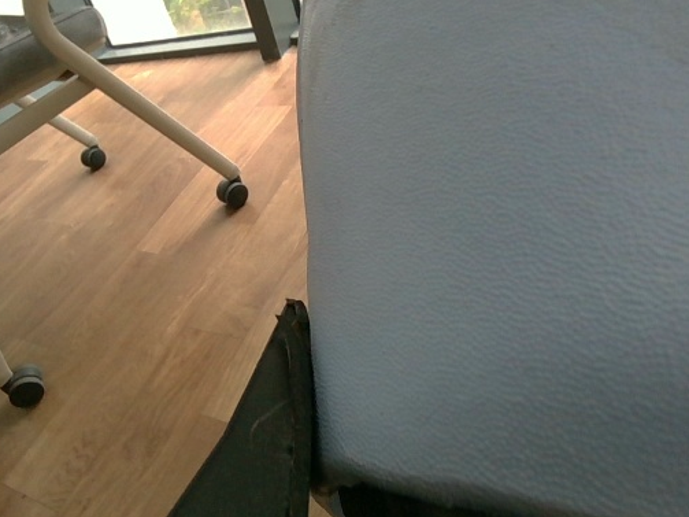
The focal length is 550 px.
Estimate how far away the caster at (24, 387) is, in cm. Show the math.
Physical span: about 5.7 cm
Edges: (16, 369), (33, 405)
Span in pixels = sqrt((33 - 16)^2 + (405 - 369)^2) = 40 px
Distance = focal length * physical span / span in pixels = 550 * 5.7 / 40 = 78.4 cm
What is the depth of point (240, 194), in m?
1.004
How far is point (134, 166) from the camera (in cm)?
129.9
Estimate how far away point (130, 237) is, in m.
1.058
